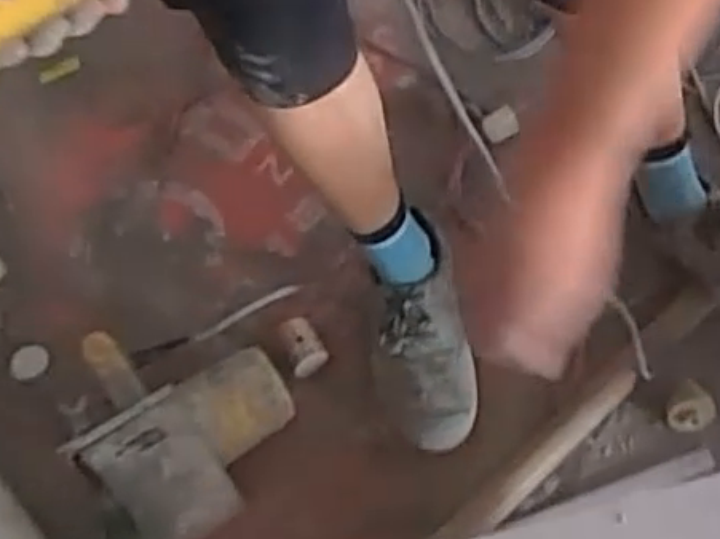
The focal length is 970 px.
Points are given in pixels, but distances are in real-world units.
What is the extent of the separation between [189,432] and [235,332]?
0.490 feet

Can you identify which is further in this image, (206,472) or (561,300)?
(206,472)

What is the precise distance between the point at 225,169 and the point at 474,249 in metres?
0.330

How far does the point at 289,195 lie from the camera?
1.203 meters

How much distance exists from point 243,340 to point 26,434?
25.2 centimetres

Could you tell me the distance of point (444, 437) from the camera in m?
0.977

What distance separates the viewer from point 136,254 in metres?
1.187

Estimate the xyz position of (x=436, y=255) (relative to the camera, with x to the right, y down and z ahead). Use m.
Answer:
(0.083, -0.014, 1.030)

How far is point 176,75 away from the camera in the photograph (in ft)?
4.195

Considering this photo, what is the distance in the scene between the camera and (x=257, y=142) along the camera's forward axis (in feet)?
4.075

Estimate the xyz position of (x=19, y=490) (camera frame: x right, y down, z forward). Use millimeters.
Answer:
(-351, 232, 1062)

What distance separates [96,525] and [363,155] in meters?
0.467

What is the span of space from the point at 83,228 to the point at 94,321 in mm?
119

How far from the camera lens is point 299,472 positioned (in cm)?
102.2

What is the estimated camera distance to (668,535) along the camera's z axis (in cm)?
59.7

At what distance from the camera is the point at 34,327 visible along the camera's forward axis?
45.01 inches

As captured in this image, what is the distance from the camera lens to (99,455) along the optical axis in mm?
909

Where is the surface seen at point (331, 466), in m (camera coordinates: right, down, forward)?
(-0.028, 0.206, 1.018)

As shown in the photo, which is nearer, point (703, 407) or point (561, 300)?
point (561, 300)

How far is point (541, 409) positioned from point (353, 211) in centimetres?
29.4
